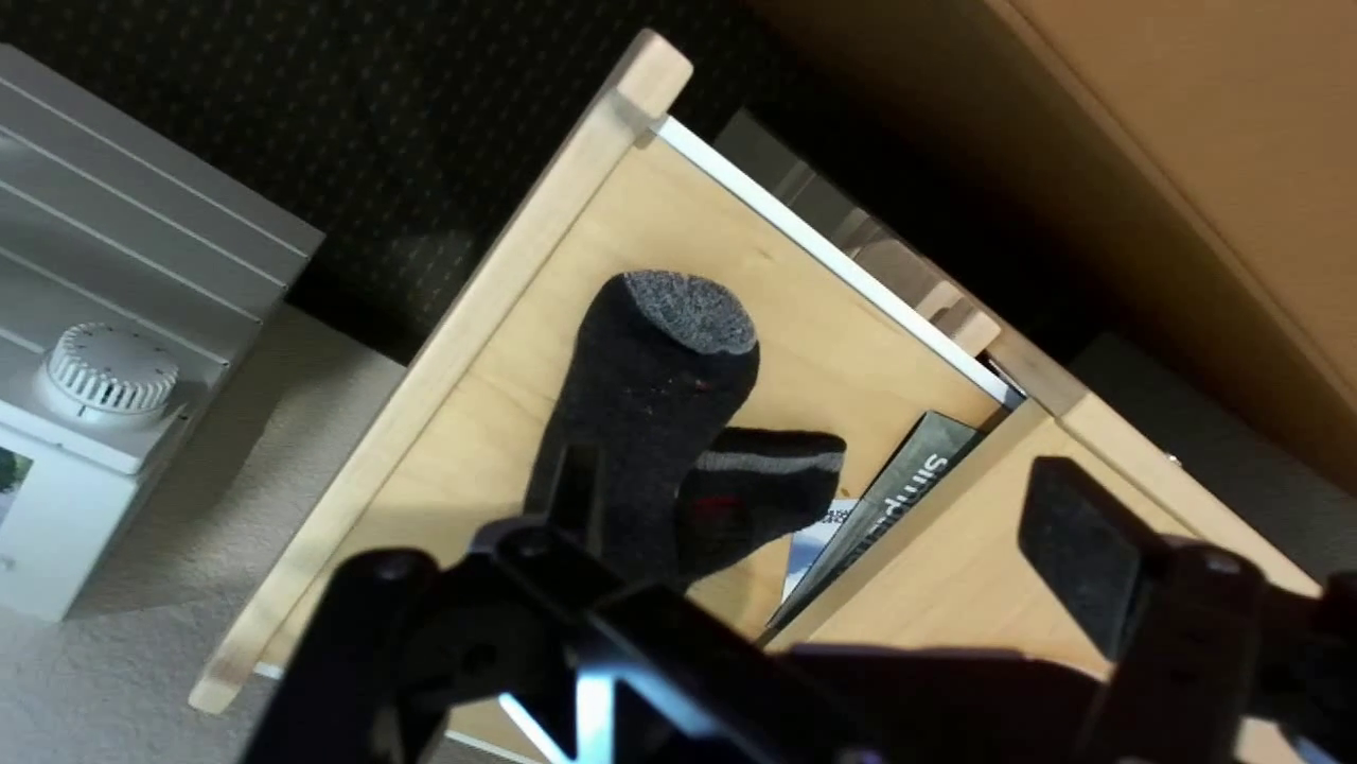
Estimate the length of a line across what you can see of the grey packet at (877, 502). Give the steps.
Actual size ≈ 13.2 cm
Edges: (787, 593), (958, 421)
Size in the image = sqrt((958 - 787)^2 + (593 - 421)^2) = 243 px
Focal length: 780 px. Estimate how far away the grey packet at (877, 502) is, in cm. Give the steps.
Distance from the camera = focal length * actual size / size in the image = 780 * 13.2 / 243 = 42.4 cm
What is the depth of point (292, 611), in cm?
39.7
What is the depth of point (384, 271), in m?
1.084
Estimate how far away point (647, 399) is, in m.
0.339
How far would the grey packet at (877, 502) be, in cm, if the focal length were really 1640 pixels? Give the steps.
Distance from the camera = focal length * actual size / size in the image = 1640 * 13.2 / 243 = 89.1 cm
